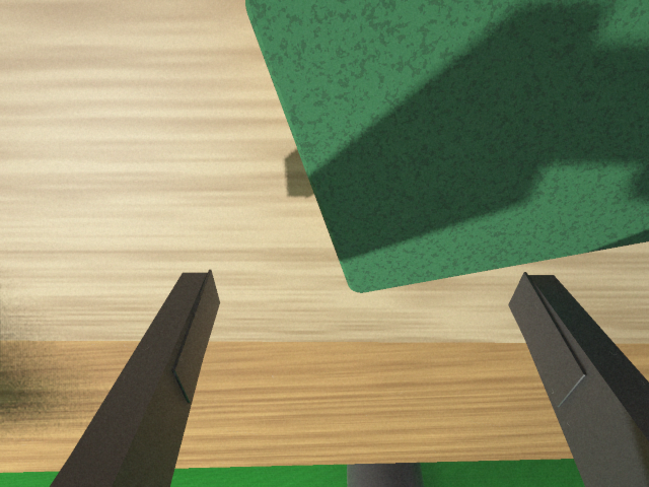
(1) would 1 centimetre of forward travel leave the gripper short of the surface at column 226, row 267
(Y/N)
Solution: Y
(2) quick check: the sponge left or right of the tool tip
Solution: right
(3) how far forward must the claw go to be level with the surface at column 100, row 303
Solution: approximately 3.3 centimetres
